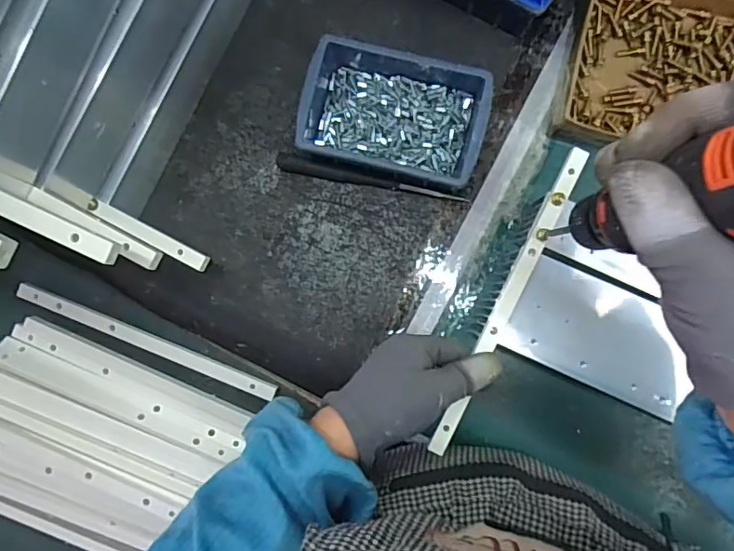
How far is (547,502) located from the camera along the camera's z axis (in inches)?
14.25

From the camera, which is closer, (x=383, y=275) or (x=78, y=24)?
(x=78, y=24)

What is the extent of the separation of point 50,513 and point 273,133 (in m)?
0.391

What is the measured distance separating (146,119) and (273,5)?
6.20 inches

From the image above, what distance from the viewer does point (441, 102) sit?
0.447m

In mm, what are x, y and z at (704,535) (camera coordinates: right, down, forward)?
(269, 207, 422)

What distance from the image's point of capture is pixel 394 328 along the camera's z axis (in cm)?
46.4

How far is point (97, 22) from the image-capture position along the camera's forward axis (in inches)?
13.55

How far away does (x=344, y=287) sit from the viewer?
46.9cm

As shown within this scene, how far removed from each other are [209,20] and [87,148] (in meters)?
0.152

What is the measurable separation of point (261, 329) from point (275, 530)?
0.648ft

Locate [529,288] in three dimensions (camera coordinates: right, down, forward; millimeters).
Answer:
(123, 10, 400)

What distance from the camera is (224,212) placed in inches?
18.69

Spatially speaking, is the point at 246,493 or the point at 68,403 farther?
the point at 68,403

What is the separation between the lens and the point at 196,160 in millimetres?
482

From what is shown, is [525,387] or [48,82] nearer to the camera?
[48,82]

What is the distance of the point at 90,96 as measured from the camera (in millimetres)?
366

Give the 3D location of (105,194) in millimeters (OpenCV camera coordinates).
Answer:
(-211, -66, 428)

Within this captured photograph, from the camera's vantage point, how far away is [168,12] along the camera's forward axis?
39.9 centimetres

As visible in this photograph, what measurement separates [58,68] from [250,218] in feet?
0.613

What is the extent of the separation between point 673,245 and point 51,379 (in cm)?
48.8
